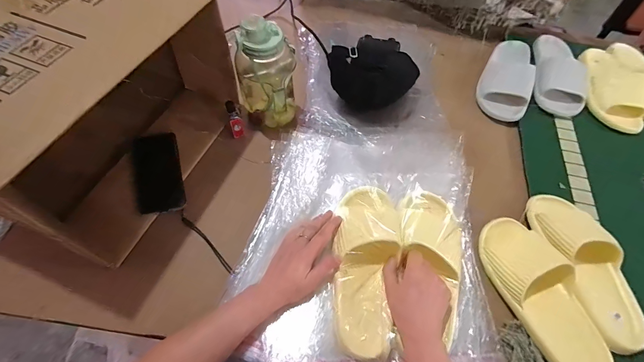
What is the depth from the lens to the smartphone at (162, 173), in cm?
54.5
